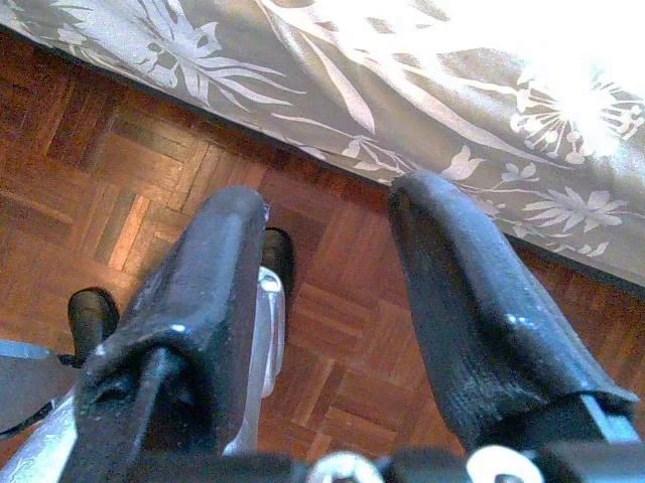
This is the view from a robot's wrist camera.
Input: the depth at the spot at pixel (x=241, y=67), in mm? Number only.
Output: 350
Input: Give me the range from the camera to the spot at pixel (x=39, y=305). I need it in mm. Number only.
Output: 690
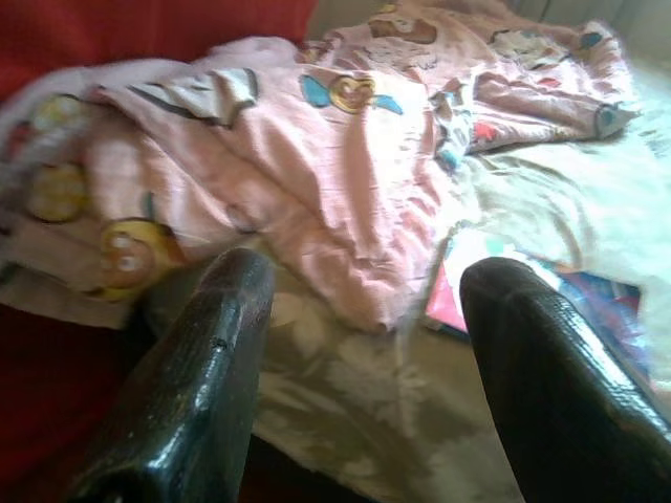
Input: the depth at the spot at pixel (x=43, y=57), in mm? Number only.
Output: 475
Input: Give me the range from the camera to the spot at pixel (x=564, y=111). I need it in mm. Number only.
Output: 787
